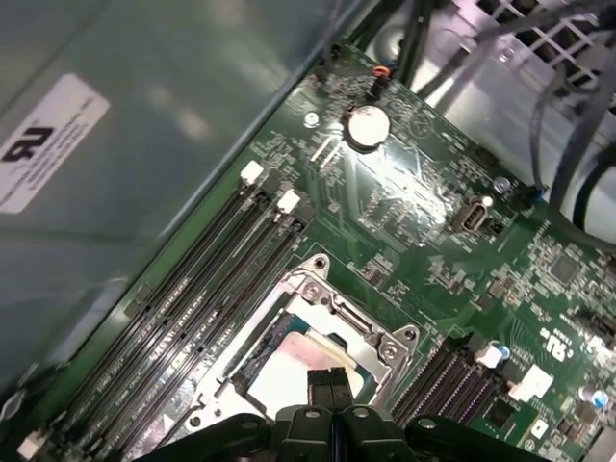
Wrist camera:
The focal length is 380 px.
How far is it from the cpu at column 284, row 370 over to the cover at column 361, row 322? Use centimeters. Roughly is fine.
around 4 cm
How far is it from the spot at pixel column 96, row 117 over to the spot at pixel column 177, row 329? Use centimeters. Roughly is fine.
around 12 cm
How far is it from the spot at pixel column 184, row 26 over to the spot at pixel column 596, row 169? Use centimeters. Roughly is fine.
around 22 cm
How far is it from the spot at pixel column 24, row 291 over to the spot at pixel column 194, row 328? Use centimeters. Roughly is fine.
around 8 cm
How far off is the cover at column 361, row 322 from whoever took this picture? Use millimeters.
around 178 mm
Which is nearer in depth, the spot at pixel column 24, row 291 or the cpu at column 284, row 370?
the spot at pixel column 24, row 291
